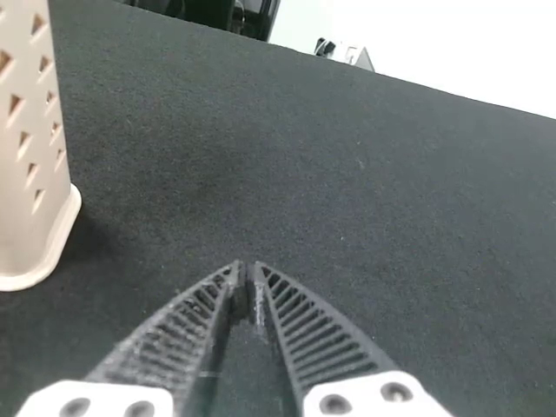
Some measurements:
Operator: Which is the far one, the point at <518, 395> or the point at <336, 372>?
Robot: the point at <518, 395>
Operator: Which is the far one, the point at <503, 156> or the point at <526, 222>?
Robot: the point at <503, 156>
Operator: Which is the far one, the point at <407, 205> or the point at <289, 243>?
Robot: the point at <407, 205>
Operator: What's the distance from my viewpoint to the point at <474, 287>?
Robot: 27.0 cm
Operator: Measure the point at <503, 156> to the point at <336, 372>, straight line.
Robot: 39.5 cm
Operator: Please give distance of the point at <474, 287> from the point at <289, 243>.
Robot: 13.1 cm
